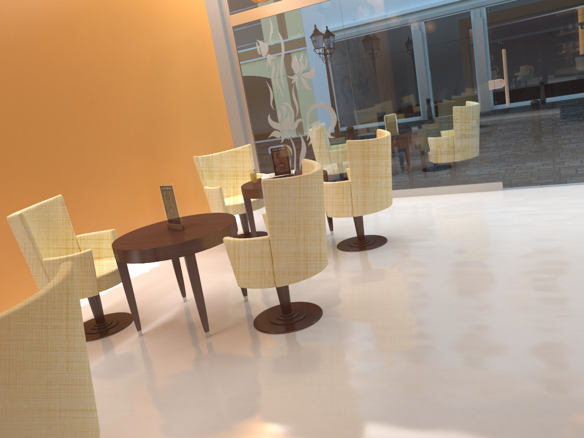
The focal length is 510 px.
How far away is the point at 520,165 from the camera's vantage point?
18.7 ft

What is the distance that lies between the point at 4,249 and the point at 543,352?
3.99m

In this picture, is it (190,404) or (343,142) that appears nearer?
(190,404)

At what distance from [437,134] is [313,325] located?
3578 millimetres

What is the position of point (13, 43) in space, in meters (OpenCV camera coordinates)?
(-2.38, -1.50, 4.32)

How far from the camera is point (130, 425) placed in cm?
252

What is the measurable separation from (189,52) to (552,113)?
14.2 ft

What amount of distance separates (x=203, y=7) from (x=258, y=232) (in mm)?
3199

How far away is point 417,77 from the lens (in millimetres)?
5914

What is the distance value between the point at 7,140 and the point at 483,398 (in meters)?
4.06

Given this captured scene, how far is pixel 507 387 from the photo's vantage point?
7.51 feet

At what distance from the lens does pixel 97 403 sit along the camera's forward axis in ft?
9.12

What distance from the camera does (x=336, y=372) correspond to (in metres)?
2.67

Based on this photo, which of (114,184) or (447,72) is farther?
(447,72)

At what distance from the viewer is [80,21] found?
494cm

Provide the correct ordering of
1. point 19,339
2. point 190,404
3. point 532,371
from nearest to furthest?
point 19,339
point 532,371
point 190,404

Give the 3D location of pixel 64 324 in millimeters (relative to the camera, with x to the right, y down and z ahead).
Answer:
(-716, 332, 1594)

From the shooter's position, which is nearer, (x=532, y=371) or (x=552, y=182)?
(x=532, y=371)

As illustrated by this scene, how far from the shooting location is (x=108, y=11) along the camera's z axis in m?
5.26

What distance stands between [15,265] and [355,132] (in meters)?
4.10

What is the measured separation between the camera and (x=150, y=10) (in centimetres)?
583

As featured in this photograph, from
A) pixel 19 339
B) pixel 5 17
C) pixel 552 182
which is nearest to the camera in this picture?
pixel 19 339

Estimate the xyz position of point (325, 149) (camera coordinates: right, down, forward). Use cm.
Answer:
(44, -92, 668)
